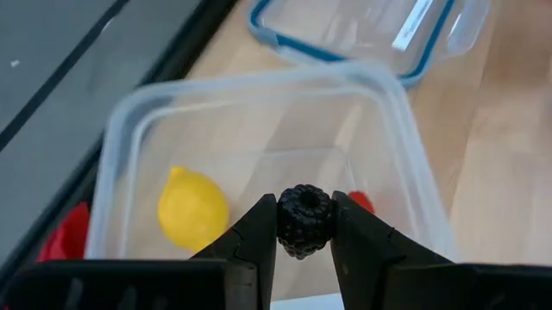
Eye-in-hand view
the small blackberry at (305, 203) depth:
10.0 centimetres
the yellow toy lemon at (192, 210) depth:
16.3 centimetres
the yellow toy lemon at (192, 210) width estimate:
4.2 centimetres
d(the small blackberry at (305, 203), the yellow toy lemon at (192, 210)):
8.8 centimetres
